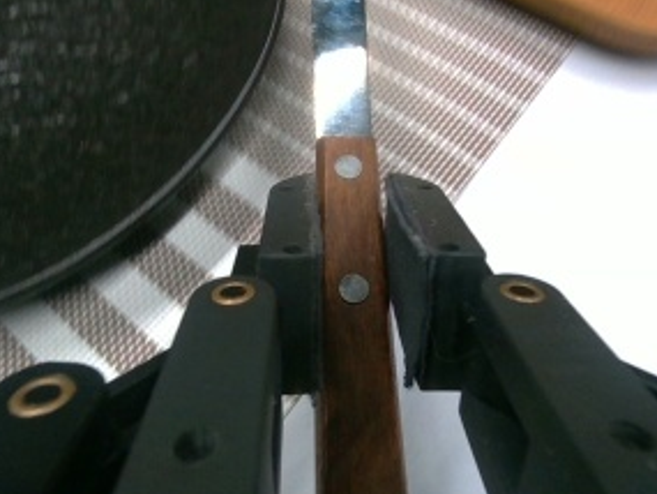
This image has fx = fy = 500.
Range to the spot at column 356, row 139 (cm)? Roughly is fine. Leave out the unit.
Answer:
11
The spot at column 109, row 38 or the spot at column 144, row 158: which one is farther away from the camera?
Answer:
spot at column 109, row 38
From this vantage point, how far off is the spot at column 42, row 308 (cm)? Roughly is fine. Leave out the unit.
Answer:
14
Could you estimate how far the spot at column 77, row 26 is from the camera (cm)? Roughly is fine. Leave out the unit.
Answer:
16
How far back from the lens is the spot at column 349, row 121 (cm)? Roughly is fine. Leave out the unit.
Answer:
11
